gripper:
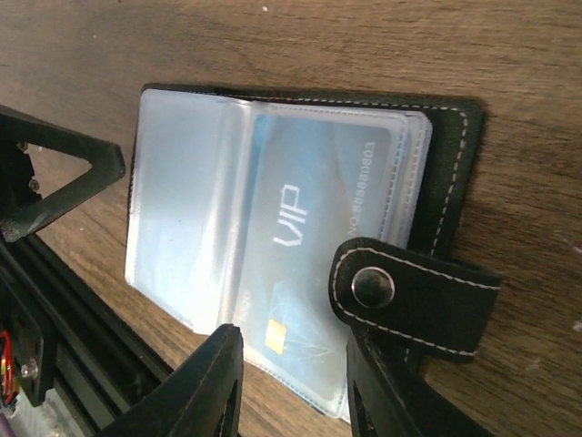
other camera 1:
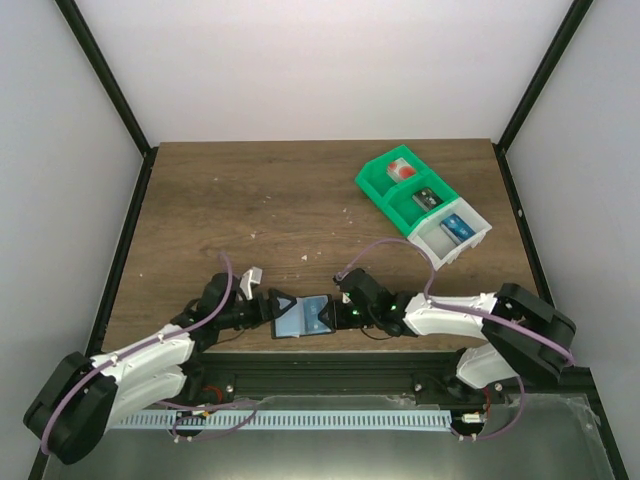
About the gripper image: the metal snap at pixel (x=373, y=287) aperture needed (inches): 0.4
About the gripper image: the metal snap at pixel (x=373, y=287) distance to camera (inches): 3.3
